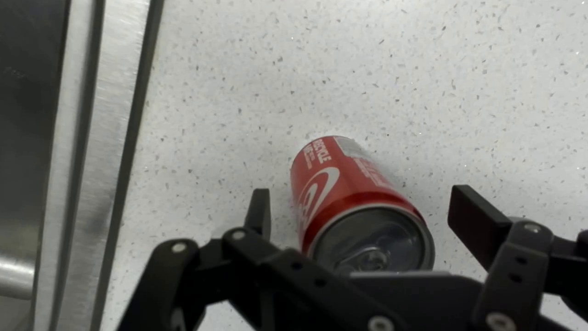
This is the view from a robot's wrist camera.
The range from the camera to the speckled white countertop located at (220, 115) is 22 centimeters.
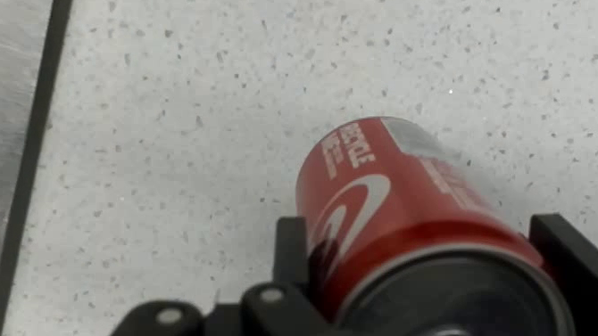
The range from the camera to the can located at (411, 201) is 15 centimeters.
